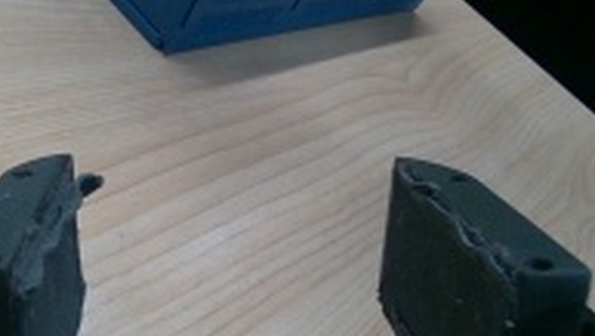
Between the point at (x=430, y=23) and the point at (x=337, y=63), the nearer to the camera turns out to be the point at (x=337, y=63).
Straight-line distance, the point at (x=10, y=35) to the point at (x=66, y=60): 2.3 centimetres.
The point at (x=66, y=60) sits 25.5 centimetres from the camera.
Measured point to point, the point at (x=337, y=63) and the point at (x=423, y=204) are 27.8 centimetres apart.
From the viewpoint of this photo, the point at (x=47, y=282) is 8.3 centimetres away.
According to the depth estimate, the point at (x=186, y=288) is 20.9 centimetres from the camera.
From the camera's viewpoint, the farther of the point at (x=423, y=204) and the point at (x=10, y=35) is the point at (x=10, y=35).
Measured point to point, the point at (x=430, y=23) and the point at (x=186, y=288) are 32.7 centimetres apart.
